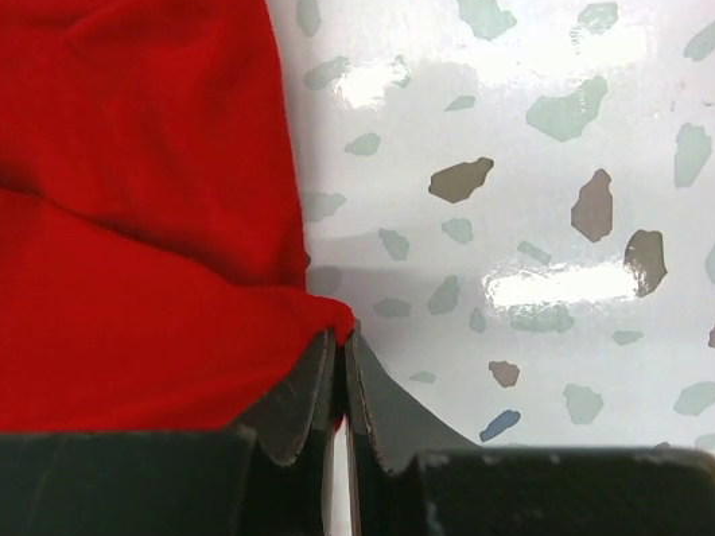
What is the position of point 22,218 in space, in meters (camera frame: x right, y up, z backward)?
(-0.114, 0.017, -0.177)

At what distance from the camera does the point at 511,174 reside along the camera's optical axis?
0.158 metres

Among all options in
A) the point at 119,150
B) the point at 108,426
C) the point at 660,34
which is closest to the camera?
the point at 660,34

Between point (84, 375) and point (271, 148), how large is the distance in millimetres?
108

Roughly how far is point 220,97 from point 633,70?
0.383 feet

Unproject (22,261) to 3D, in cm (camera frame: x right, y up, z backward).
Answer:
(-11.6, 0.2, -17.9)

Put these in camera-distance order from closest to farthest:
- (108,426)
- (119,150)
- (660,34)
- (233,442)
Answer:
(233,442) → (660,34) → (119,150) → (108,426)

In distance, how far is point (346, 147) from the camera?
0.529ft

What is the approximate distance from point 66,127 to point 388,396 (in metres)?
0.138

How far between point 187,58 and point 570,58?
0.109 m

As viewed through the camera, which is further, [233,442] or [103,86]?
[103,86]

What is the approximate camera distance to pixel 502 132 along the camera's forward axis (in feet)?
0.508

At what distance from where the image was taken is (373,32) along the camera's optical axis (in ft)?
0.497

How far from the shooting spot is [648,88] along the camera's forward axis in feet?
0.483

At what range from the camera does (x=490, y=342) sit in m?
0.173

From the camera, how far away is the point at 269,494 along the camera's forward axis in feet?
0.135

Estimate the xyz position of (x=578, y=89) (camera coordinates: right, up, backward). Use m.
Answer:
(0.061, 0.050, -0.149)

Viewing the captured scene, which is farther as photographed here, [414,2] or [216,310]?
[216,310]

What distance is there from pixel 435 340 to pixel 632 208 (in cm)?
7.1

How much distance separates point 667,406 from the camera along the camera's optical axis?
0.565ft

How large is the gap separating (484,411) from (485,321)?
0.109 feet

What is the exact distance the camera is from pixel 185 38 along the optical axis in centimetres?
15.4

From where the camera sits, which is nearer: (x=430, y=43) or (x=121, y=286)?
(x=430, y=43)
